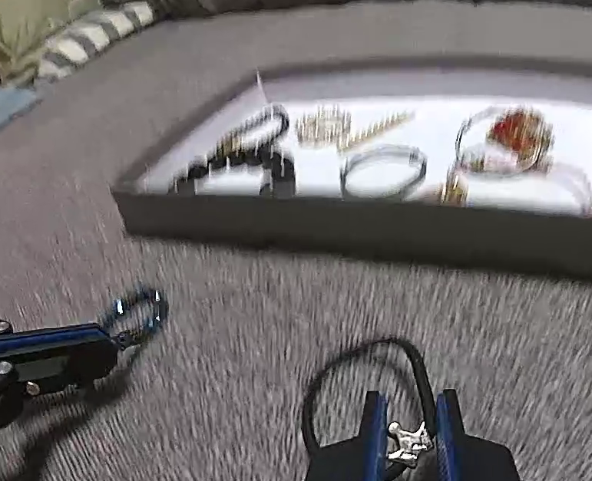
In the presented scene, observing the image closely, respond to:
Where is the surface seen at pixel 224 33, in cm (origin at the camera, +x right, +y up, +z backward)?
(-13.6, 35.2, -75.0)

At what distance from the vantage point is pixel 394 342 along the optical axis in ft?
0.55

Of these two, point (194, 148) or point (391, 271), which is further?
point (194, 148)

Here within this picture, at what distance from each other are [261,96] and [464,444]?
36.8 centimetres

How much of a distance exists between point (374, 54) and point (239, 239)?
32.6cm

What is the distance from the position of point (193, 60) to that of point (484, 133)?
1.596ft

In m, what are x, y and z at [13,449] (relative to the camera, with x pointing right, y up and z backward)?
(-0.135, -0.086, -0.173)

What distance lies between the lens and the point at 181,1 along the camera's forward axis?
0.96m

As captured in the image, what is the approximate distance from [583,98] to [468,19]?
329 millimetres

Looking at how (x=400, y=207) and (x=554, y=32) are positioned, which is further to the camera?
(x=554, y=32)

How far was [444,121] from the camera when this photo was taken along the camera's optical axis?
307 millimetres

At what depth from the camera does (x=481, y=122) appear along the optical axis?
29.5 centimetres

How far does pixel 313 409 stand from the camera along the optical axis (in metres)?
0.16

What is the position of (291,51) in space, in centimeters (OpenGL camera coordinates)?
(-1.5, 23.3, -55.4)

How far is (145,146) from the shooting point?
40.9 centimetres

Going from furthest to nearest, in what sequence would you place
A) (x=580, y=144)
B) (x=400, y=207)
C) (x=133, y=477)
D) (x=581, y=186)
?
(x=580, y=144), (x=581, y=186), (x=400, y=207), (x=133, y=477)

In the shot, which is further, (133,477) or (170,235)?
(170,235)

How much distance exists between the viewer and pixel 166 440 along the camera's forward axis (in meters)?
0.16

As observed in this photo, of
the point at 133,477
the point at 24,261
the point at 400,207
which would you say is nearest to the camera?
the point at 133,477

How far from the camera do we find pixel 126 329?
0.22 meters

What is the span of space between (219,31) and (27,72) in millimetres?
498

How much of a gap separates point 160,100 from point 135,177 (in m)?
0.26

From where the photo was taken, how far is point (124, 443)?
0.17 metres
